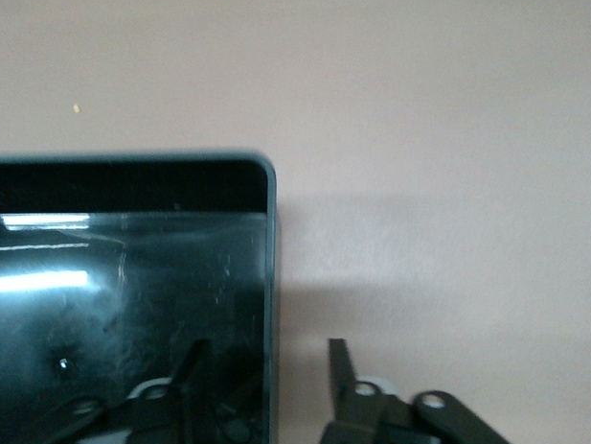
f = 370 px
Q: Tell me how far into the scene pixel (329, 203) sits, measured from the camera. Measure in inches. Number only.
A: 10.3
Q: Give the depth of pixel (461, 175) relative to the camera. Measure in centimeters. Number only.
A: 26.0
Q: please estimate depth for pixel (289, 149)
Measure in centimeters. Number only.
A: 27.2
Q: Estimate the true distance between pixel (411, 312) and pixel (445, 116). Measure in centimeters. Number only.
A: 14.2
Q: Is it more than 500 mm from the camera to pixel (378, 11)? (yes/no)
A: No
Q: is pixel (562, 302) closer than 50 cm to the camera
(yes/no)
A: Yes
